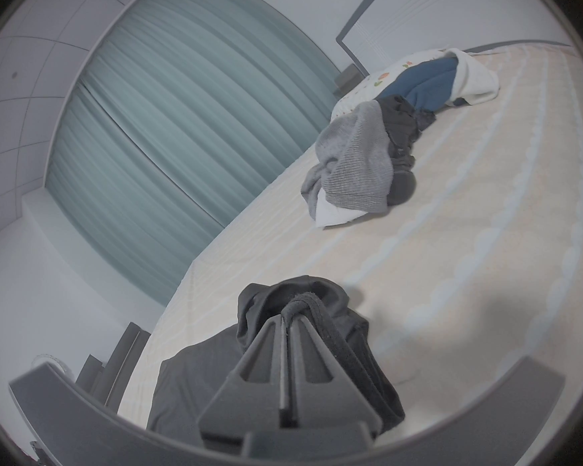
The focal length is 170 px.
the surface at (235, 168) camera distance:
1.339 m.
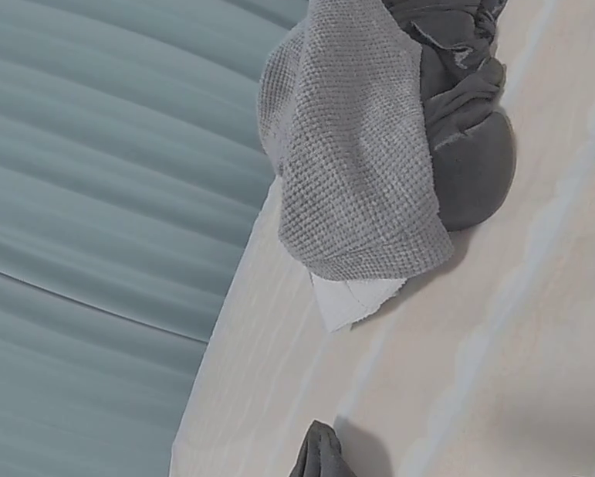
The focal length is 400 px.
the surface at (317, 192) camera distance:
0.186 m.
